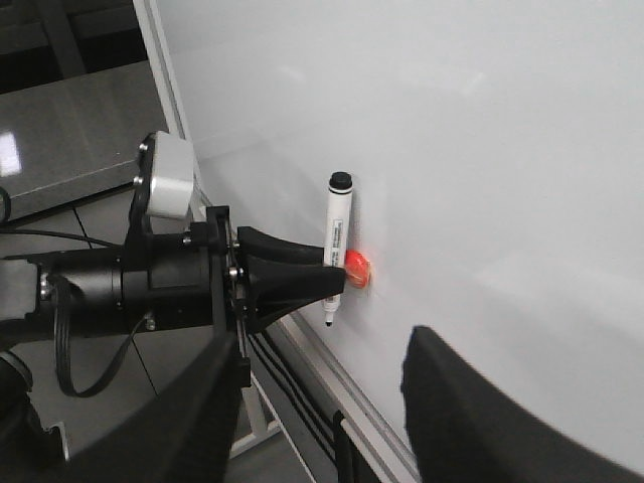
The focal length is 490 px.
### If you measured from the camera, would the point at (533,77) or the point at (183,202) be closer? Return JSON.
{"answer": "point at (533,77)"}

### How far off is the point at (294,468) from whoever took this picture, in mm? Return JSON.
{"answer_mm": 1234}

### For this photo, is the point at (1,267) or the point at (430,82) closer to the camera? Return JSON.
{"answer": "point at (430,82)"}

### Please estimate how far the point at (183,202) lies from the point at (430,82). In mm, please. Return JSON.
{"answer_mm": 140}

